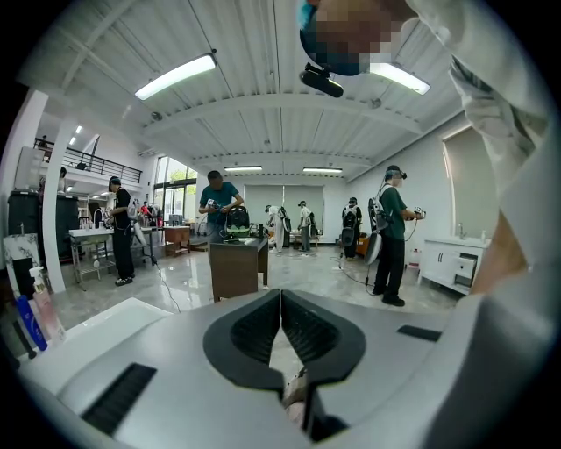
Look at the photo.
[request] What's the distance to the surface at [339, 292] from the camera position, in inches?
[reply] It's 65 inches away.
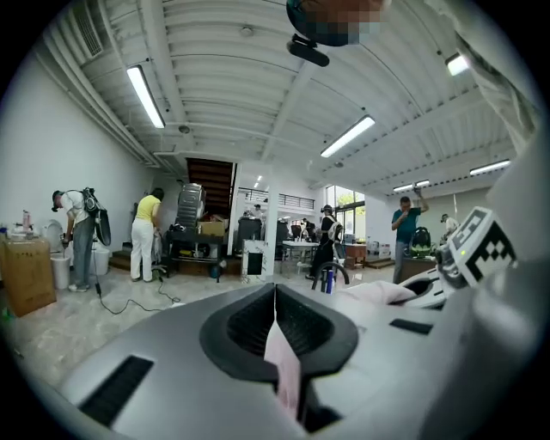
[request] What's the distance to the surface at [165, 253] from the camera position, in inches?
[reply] It's 80 inches away.
